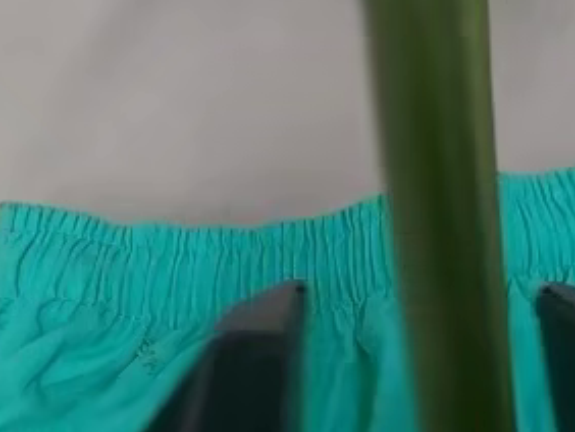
Please tell me whether the point at (56,341) or the point at (533,133) is farther from the camera.
My answer is the point at (533,133).
In this picture, how far from the camera is the point at (257,141)?
Approximately 244 mm.
how far away is the point at (184,210) from the camera in this shot
232 mm or so.
Distance of the point at (302,19) from the lens?
I'd say 270 mm.
